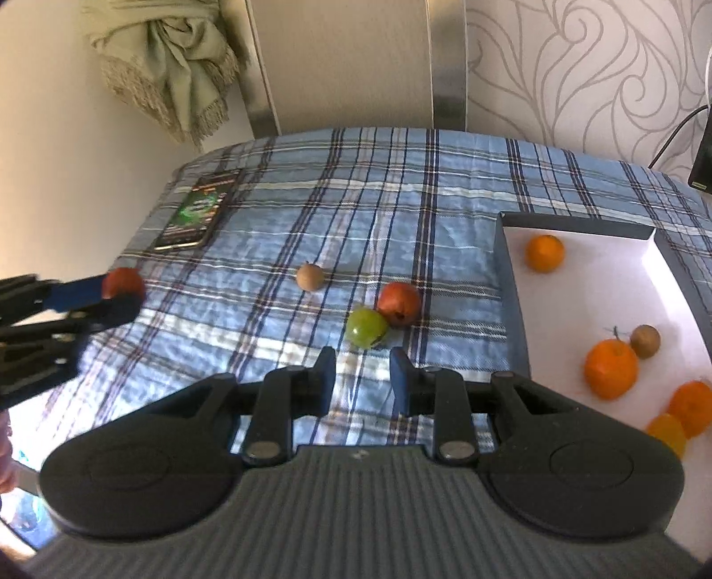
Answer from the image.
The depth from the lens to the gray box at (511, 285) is 20.6 cm.
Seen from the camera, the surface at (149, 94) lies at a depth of 37.4 cm.
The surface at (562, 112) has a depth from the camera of 45.9 cm.
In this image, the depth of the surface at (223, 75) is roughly 47.0 cm.
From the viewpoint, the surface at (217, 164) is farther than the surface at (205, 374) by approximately 25.5 cm.
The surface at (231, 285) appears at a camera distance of 29.2 cm.
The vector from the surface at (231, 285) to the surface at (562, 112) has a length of 58.9 cm.
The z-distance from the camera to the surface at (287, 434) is 6.1 cm.
